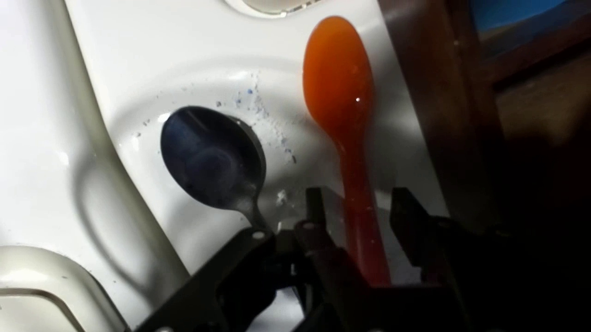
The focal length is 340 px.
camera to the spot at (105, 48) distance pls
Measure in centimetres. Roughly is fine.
16 centimetres.
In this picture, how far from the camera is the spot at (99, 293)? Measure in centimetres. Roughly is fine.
16 centimetres.
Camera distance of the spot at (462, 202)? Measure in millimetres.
164 millimetres.
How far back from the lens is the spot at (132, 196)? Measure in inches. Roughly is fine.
6 inches.
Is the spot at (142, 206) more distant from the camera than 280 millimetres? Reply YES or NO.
NO.
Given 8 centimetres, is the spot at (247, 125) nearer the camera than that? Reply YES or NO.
NO.
